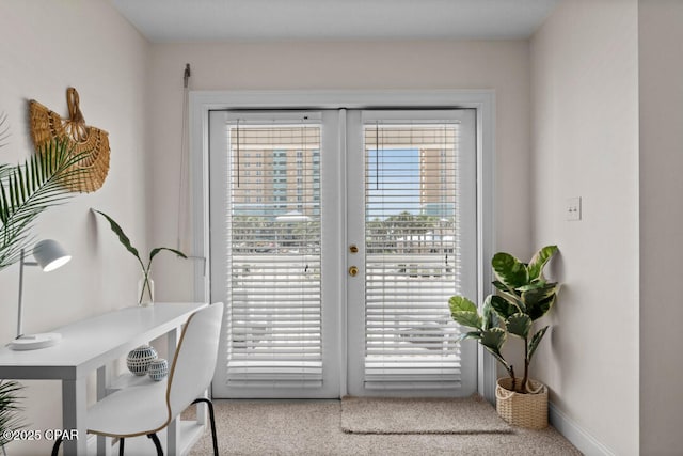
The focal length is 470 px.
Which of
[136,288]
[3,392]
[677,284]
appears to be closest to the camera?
[3,392]

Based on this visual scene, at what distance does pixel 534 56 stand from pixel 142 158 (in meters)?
2.58

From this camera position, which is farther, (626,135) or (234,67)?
(234,67)

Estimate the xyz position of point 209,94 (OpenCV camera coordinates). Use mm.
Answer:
(-860, -870, 3092)

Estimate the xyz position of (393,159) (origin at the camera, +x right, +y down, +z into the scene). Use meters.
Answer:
(0.35, -0.46, 3.19)

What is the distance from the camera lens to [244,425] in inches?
111

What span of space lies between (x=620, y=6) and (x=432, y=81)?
1177 millimetres

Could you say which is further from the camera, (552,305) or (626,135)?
(552,305)

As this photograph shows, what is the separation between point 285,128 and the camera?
10.5 feet

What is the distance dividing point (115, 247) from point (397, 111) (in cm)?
193

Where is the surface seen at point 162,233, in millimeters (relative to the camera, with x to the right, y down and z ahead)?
(-1181, 35, 3131)

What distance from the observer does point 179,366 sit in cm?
176

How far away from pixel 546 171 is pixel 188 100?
231 centimetres

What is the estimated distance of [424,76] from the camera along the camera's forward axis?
3.10 metres

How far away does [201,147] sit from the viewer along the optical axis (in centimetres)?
311

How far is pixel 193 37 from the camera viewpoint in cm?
304

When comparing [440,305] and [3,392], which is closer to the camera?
[3,392]

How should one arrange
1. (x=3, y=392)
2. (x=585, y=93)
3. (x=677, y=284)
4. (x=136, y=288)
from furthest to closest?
(x=136, y=288) > (x=585, y=93) > (x=677, y=284) > (x=3, y=392)

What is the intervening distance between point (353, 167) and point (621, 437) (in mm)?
2082

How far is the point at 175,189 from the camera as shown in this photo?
123 inches

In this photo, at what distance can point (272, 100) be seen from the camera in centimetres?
309

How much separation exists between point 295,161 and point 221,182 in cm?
52

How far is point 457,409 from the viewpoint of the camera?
2996 millimetres
